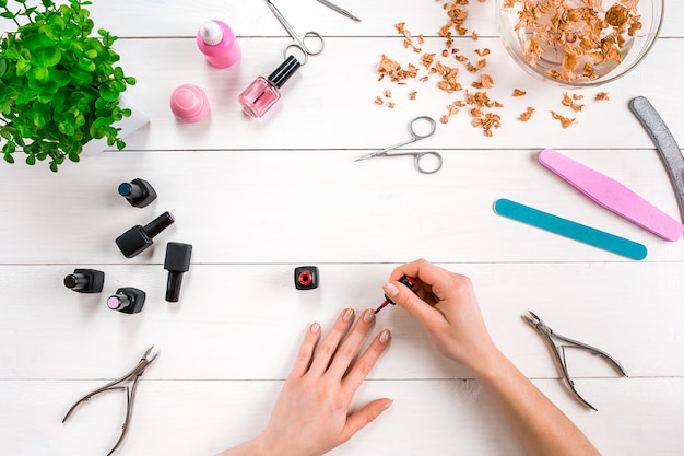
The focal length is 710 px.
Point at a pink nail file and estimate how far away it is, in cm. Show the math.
Location: (612, 195)
Edges: (540, 152), (681, 235)
Size in pixels = sqrt((681 - 540)**2 + (235 - 152)**2) = 164 px
Physical size ~ 17.8 cm
Distance = focal length * physical size / size in pixels = 710 * 17.8 / 164 = 77.1 cm
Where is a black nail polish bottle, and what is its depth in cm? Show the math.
Location: (142, 235)
Edges: (120, 249), (173, 215)
Size in pixels = sqrt((173 - 120)**2 + (249 - 215)**2) = 63 px
Physical size ~ 6.6 cm
Distance = focal length * physical size / size in pixels = 710 * 6.6 / 63 = 74.4 cm
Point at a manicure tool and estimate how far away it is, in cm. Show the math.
Location: (570, 229)
Edges: (494, 203), (645, 254)
Size in pixels = sqrt((645 - 494)**2 + (254 - 203)**2) = 159 px
Physical size ~ 17.3 cm
Distance = focal length * physical size / size in pixels = 710 * 17.3 / 159 = 77.3 cm
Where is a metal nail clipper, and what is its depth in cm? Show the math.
Location: (562, 352)
Edges: (523, 315), (627, 376)
Size in pixels = sqrt((627 - 523)**2 + (376 - 315)**2) = 121 px
Physical size ~ 13.0 cm
Distance = focal length * physical size / size in pixels = 710 * 13.0 / 121 = 76.3 cm
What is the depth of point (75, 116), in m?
0.65
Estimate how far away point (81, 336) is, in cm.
77.5
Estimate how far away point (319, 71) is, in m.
0.78
